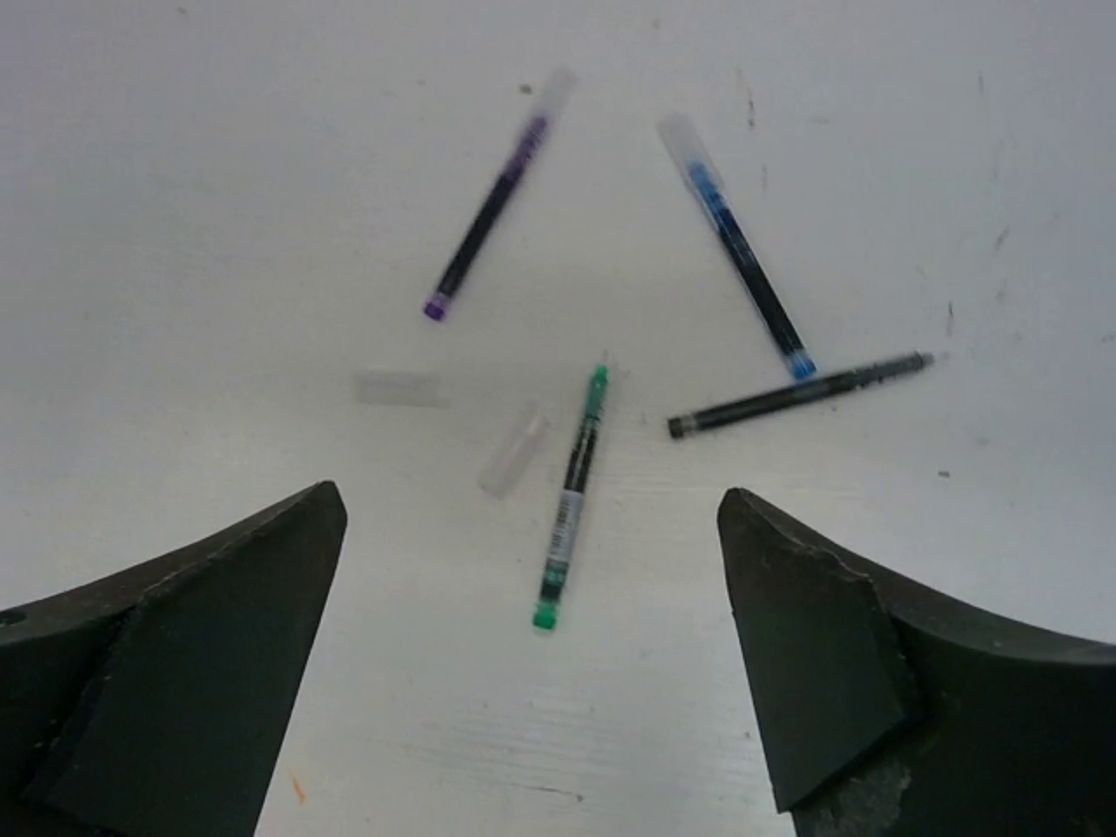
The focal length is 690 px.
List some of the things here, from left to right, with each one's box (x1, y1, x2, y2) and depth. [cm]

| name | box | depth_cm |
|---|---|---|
| purple pen | [424, 68, 575, 321] | 34.1 |
| clear plastic pen cap | [478, 399, 549, 499] | 30.8 |
| clear plastic pen cap | [528, 68, 577, 120] | 34.1 |
| green pen | [534, 364, 609, 631] | 29.2 |
| blue pen | [657, 113, 816, 380] | 32.8 |
| clear plastic pen cap | [657, 113, 724, 188] | 32.8 |
| black pen | [668, 352, 933, 439] | 29.0 |

